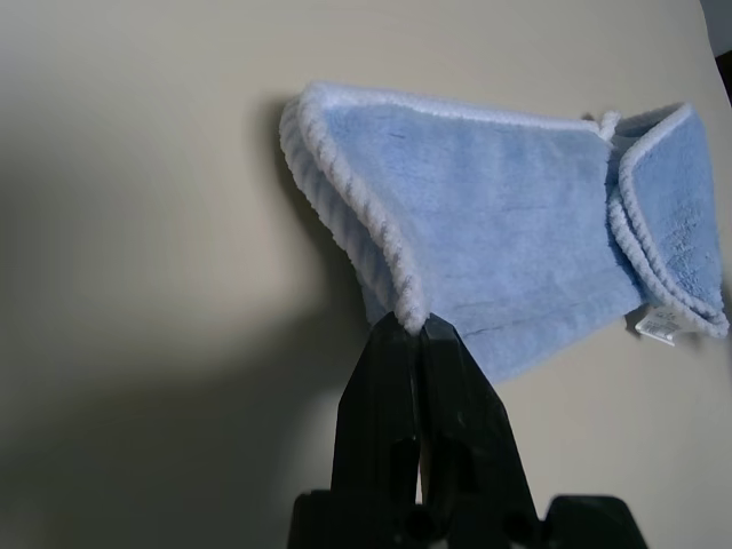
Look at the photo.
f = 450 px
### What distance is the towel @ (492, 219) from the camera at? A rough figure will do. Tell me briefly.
15 cm or so.

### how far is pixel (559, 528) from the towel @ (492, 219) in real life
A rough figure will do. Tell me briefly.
Straight line: 11 cm.

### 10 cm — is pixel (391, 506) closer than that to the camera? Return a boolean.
true

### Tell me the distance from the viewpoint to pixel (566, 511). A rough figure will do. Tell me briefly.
Somewhere near 6 cm.

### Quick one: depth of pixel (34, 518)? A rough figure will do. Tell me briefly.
About 10 cm from the camera.

